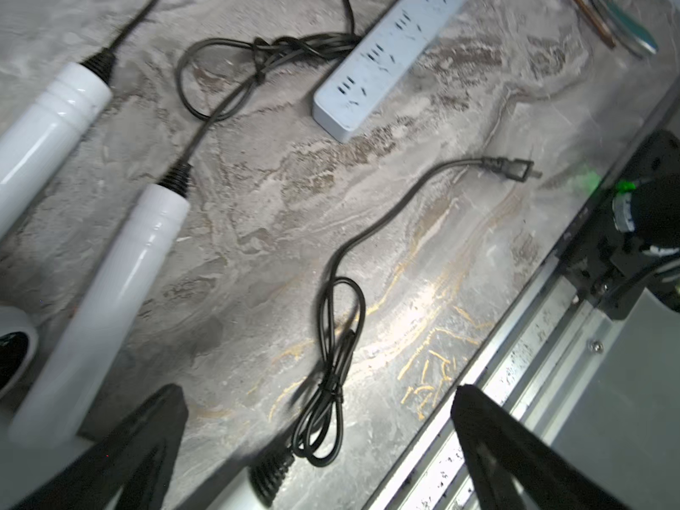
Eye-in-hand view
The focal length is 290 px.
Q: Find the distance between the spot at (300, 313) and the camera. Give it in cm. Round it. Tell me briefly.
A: Roughly 24 cm from the viewpoint.
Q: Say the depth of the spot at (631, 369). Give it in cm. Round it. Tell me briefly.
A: Looks like 28 cm.
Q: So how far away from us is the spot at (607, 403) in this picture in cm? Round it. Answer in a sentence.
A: It's roughly 28 cm from the lens.
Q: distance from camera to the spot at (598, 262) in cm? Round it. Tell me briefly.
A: Around 28 cm.
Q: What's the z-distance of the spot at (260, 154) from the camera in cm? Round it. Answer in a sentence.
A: That's 25 cm.
